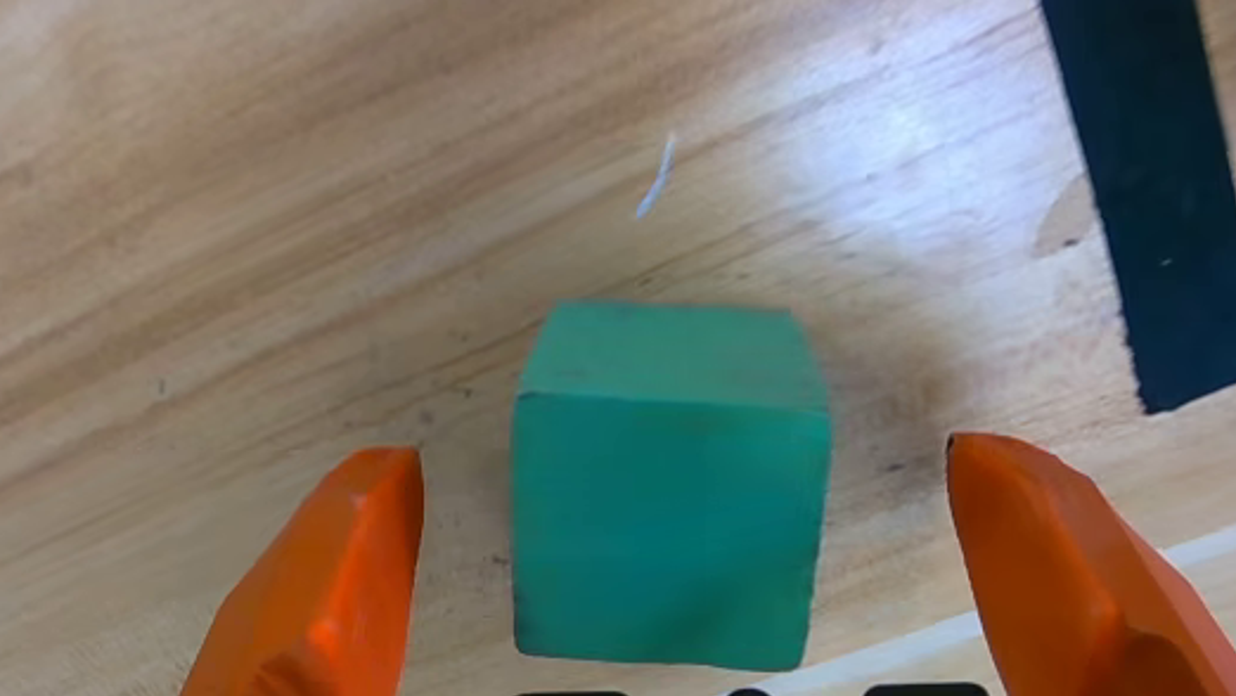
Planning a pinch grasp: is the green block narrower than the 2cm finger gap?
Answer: No.
